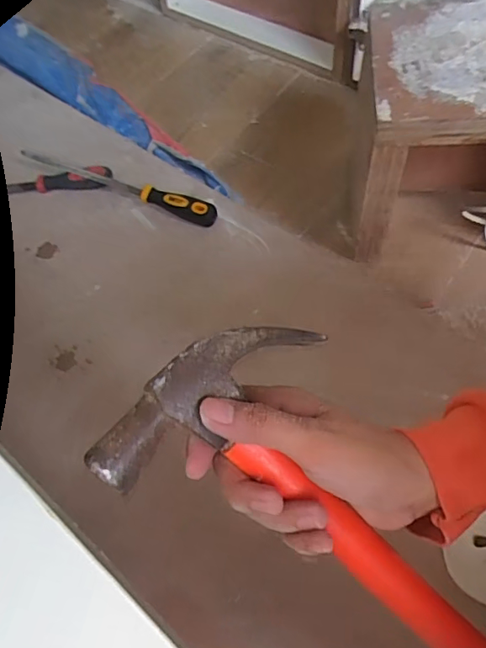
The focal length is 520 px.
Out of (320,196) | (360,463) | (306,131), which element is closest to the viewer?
(360,463)

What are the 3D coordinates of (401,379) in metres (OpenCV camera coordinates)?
(0.172, 0.061, 0.561)

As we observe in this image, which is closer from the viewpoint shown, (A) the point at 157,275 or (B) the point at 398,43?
(B) the point at 398,43

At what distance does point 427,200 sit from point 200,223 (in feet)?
1.023

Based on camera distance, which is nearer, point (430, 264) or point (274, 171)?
point (430, 264)

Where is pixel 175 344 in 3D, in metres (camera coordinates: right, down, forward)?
(-0.080, 0.024, 0.607)

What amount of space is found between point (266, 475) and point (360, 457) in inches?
1.92

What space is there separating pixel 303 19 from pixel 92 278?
60.8 cm

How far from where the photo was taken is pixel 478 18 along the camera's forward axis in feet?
1.800

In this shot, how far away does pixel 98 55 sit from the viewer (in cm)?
92.9

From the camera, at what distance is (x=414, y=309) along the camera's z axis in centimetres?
61.7

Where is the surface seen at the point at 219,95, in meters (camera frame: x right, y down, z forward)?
(-0.041, -0.404, 0.914)

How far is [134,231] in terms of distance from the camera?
696mm

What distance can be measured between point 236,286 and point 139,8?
0.742 metres

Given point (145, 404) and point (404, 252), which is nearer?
point (145, 404)

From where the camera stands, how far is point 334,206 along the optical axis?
729 mm

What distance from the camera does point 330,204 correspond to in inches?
28.74

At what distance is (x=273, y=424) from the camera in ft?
0.797

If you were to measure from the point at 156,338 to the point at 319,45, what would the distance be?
0.657 m

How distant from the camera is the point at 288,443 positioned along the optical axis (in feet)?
0.798

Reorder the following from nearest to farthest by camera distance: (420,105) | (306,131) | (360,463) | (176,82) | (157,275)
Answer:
1. (360,463)
2. (420,105)
3. (157,275)
4. (306,131)
5. (176,82)

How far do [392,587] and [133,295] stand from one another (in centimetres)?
46.8

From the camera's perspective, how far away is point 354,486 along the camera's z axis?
0.246 meters
